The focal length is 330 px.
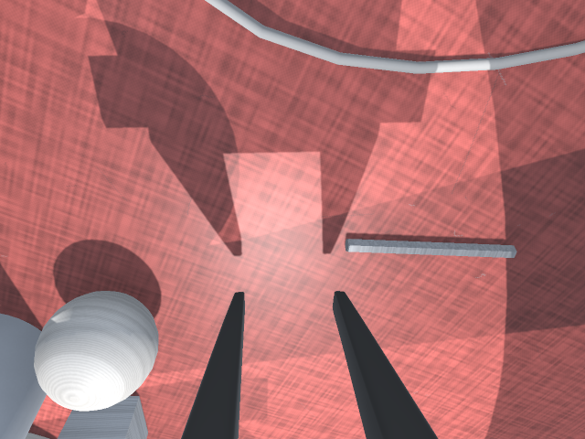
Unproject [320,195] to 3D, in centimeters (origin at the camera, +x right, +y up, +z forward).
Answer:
(1.0, 0.9, 12.4)

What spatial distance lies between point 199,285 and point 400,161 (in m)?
0.094

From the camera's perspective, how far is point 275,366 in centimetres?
16.3

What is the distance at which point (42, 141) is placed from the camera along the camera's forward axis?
0.104 metres

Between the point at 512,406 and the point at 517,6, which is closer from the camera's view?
the point at 517,6

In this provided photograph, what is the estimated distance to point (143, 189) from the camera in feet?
0.379

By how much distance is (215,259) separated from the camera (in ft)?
0.432

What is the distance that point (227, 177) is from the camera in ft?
0.384

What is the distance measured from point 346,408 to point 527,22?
185mm

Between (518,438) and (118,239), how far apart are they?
0.252m

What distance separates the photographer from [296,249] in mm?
134

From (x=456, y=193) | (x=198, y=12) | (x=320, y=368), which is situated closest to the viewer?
(x=198, y=12)

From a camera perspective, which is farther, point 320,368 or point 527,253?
point 320,368

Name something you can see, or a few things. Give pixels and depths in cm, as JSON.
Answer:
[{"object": "ball", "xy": [96, 350], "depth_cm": 10.1}]

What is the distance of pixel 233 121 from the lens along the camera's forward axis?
0.109m

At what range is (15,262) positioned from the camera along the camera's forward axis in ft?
0.402

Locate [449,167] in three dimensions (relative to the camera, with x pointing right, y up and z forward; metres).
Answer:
(0.056, 0.019, 0.125)

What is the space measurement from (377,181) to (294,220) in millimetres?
34
